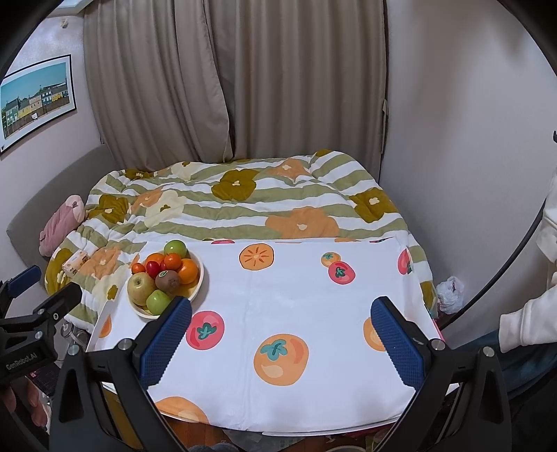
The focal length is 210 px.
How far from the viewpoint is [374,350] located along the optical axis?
308mm

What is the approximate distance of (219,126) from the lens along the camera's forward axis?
43.76 inches

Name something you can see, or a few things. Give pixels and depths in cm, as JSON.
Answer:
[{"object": "white cloth", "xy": [296, 295], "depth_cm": 41.0}, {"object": "yellow apple", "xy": [140, 283], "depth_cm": 36.5}, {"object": "kiwi", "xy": [167, 280], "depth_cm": 36.1}, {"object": "white plastic bag", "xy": [449, 292], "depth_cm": 62.8}]

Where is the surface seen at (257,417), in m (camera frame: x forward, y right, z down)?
(0.236, -0.032, 0.272)

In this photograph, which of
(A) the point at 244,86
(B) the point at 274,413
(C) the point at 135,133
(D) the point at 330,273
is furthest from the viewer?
(C) the point at 135,133

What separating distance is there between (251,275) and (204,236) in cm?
48.0

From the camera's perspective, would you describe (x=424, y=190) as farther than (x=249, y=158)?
No

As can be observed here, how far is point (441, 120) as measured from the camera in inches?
24.79

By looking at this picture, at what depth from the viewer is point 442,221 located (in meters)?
0.754

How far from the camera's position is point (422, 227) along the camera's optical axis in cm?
93.0

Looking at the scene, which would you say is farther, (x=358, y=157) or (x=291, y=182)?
(x=358, y=157)

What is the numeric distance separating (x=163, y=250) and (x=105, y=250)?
660 millimetres

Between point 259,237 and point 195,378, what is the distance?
569 millimetres

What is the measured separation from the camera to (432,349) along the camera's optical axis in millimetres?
62

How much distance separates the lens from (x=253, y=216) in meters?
0.900

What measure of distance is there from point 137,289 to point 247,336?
0.242 metres

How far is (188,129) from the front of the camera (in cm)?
121.8

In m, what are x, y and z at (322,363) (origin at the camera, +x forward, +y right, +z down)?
(0.304, 0.071, 0.208)
